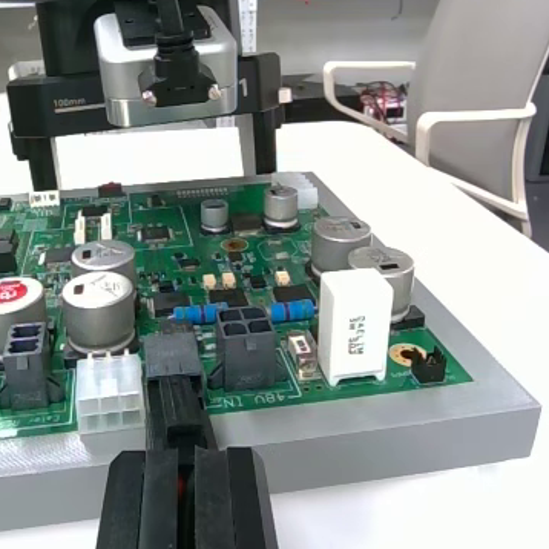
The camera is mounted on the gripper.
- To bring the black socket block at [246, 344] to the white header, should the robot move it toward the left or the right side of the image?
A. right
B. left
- B.
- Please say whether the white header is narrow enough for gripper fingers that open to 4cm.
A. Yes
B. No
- A.
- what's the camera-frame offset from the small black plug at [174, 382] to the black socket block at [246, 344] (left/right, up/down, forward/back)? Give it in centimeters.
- 1.7cm right, then 0.5cm up, then 1.5cm forward
